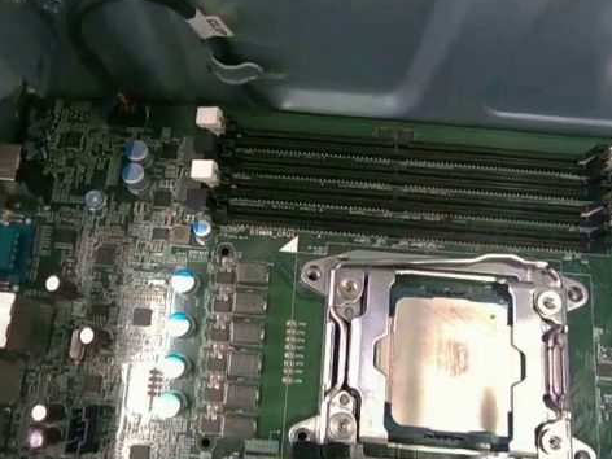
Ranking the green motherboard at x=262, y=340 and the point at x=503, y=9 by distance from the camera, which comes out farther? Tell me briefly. Farther: the green motherboard at x=262, y=340
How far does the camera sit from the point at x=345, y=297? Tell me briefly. Roughly 17.6 centimeters from the viewpoint.
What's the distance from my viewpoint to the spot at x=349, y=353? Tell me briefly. 17.1 centimeters from the camera.
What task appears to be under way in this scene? Computer assembly or disassembly
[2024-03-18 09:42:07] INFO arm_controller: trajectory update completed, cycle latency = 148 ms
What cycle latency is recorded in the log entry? 148 ms
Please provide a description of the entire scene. A green circuit board is mounted inside a case with a blue-grey wall, along which a black cable with a white label is visible. A processor with a metallic top sits in a silver retention frame at the lower right, with a row of dark memory slots above it. Capacitors, other small components and several ports occupy the left side of the board.
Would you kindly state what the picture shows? The picture shows the interior of a computer, with a green motherboard holding a processor in a metal socket frame beneath a set of empty memory slots.
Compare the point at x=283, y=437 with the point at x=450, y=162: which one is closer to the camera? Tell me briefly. The point at x=283, y=437, I think.
